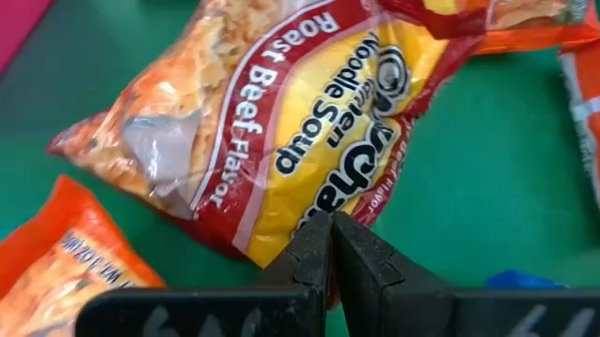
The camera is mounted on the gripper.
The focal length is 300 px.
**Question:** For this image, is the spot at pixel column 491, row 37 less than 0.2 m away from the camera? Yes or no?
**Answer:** yes

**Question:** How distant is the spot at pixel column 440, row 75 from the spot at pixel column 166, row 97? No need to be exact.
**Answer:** 0.10 m

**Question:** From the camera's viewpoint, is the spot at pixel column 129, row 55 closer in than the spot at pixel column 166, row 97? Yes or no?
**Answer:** no

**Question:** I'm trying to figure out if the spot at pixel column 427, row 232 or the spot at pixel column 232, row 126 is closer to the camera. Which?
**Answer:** the spot at pixel column 232, row 126

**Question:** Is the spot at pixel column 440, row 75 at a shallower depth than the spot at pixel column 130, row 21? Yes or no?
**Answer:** yes

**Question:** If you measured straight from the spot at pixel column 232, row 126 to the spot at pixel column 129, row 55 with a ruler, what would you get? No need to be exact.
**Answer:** 0.08 m

